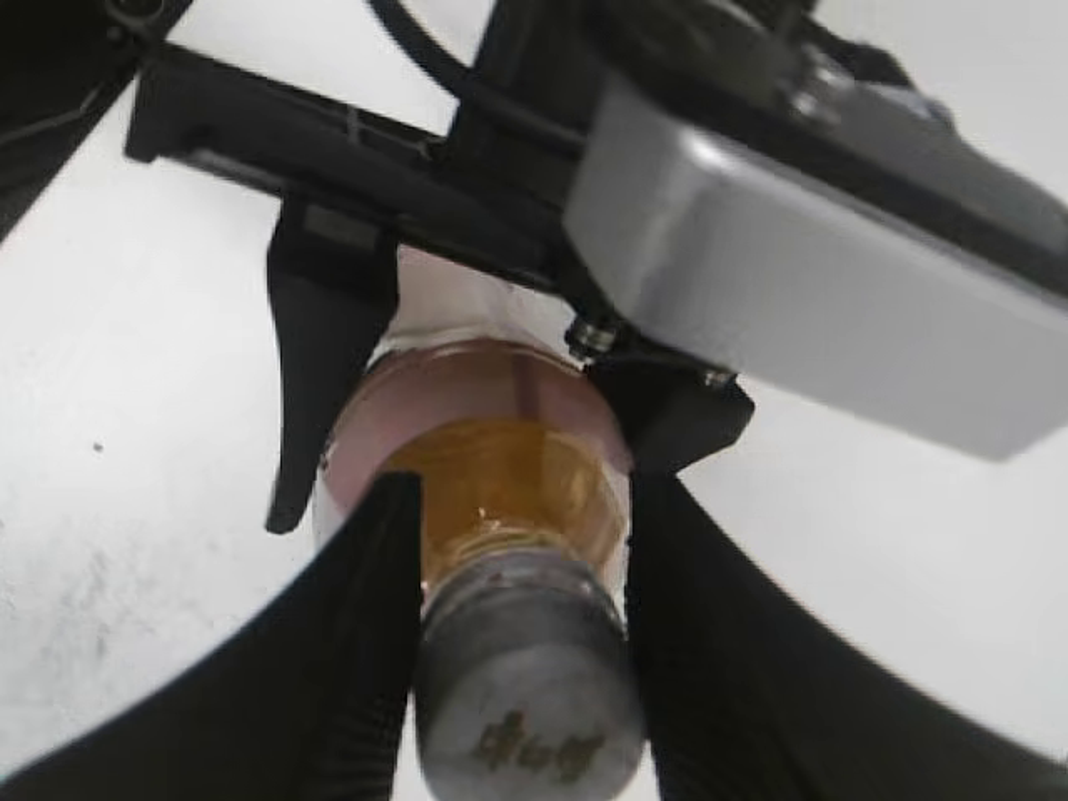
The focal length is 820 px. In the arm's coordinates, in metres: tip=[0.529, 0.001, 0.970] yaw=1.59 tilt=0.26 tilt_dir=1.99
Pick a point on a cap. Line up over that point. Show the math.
Cap: pixel (533, 720)
Where the gripper would land: (530, 541)
Error right in the image ≈ -0.007 m
Error up in the image ≈ -0.007 m
Image right, in the arm's axes = (cos(yaw), sin(yaw)) = (cos(1.59), sin(1.59)) = (-0.019, 1.000)
Image up, in the arm's axes = (-sin(yaw), cos(yaw)) = (-1.000, -0.019)
Move = error right × image right + error up × image up = -0.007 × (-0.019, 1.000) + (-0.007) × (-1.000, -0.019) = (0.007, -0.007) m
New position = tip + move = (0.529, 0.001) + (0.007, -0.007) = (0.536, -0.006) m
Distance to move = √(0.007² + (-0.007)²) = 0.010 m
Lined up before the move (within 0.02 m)? 0.010 < 0.02, so yes
